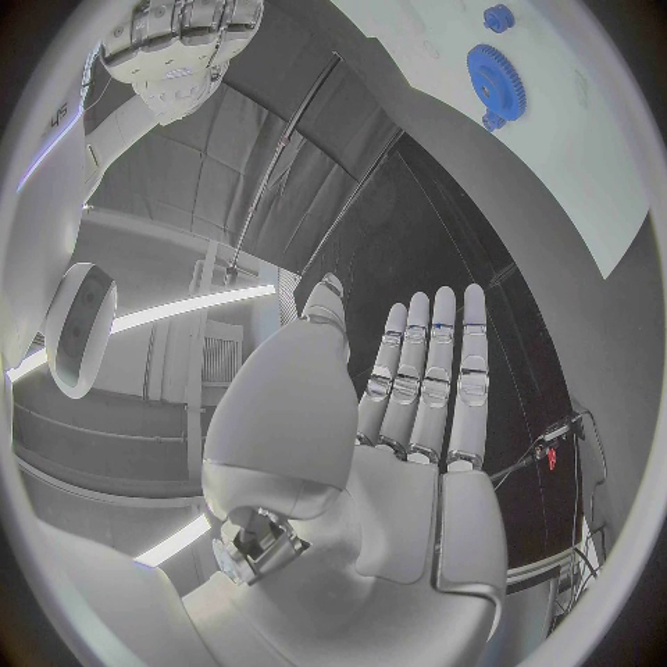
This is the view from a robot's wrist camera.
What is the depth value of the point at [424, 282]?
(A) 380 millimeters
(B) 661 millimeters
(B) 661 millimeters
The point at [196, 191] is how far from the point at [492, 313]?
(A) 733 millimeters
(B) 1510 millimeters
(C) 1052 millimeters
(B) 1510 millimeters
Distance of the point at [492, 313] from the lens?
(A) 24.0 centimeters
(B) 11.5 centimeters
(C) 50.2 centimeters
(C) 50.2 centimeters
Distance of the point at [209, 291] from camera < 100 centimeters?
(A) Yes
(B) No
(B) No
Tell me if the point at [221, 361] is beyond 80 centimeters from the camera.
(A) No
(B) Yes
(B) Yes
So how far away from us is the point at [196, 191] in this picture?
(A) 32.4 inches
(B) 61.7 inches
(A) 32.4 inches
